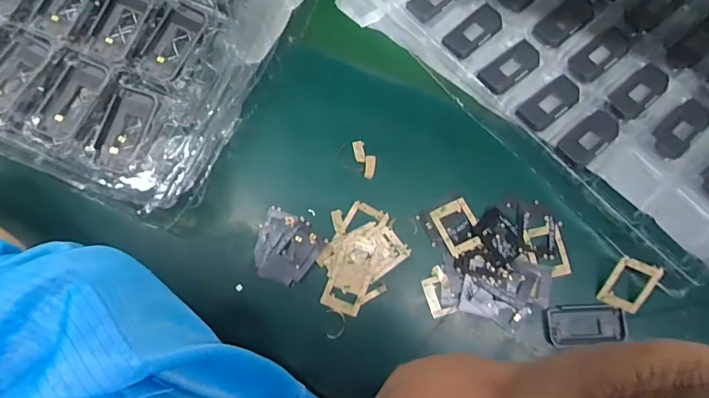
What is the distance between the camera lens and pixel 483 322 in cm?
45.5

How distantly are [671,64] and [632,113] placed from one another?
8.0cm

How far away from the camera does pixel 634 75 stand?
1.661ft

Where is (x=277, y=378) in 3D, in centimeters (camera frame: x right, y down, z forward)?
(-6.0, 14.2, 35.5)

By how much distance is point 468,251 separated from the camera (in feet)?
1.504

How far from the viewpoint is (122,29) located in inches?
16.20

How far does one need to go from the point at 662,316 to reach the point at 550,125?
22.1cm

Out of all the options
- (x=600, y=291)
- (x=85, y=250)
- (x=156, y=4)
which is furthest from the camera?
(x=600, y=291)

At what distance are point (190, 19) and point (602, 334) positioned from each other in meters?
0.498

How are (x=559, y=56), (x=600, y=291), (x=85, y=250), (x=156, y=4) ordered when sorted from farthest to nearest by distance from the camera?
(x=559, y=56) → (x=600, y=291) → (x=156, y=4) → (x=85, y=250)

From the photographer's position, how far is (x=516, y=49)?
523 millimetres

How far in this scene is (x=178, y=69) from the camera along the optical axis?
40.6 cm

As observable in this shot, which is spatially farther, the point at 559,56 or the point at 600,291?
the point at 559,56

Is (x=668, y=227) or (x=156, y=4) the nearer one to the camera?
(x=156, y=4)

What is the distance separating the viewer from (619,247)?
460 millimetres

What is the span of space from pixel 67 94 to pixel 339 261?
0.962ft

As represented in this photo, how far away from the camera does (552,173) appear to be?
475 mm

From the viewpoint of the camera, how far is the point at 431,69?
1.709 ft

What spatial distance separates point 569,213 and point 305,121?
0.993 ft

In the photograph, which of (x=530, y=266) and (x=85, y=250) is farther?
(x=530, y=266)

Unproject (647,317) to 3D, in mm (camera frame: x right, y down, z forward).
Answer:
(291, 118, 448)

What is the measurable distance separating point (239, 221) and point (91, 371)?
0.889 feet

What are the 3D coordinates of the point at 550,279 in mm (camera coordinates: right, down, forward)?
(199, 82, 458)
